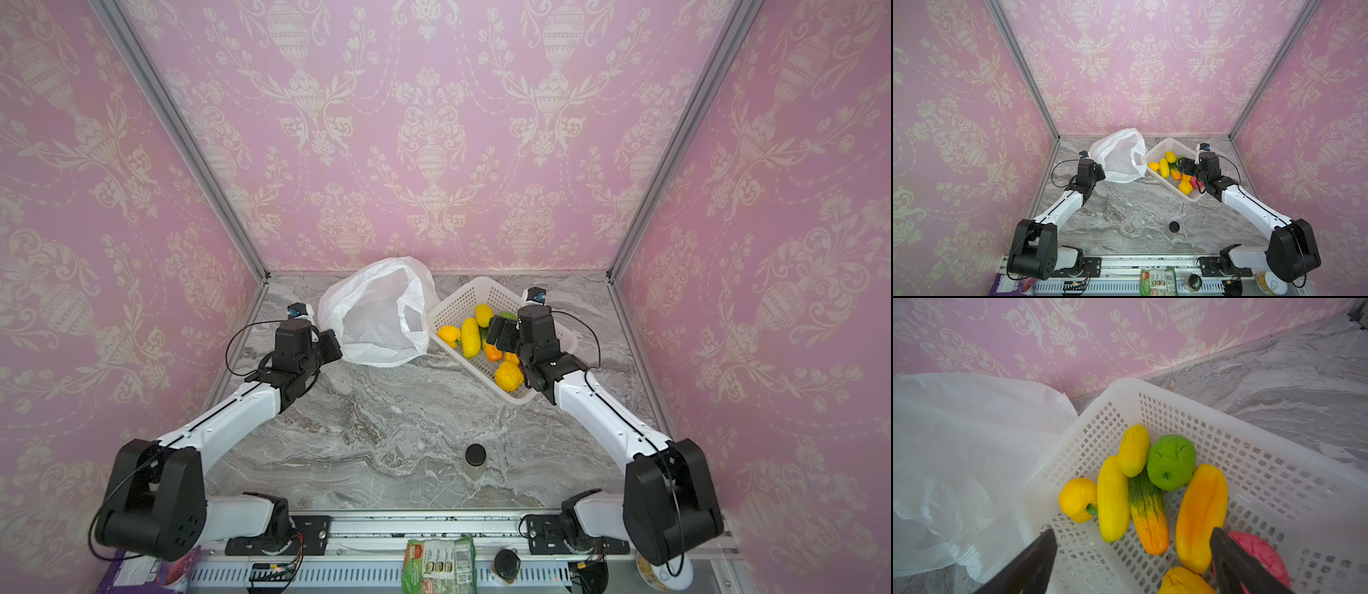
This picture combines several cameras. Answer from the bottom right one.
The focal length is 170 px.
**Question:** How wide is the green apple at (1172, 462), for grasping purposes?
**Answer:** 0.066 meters

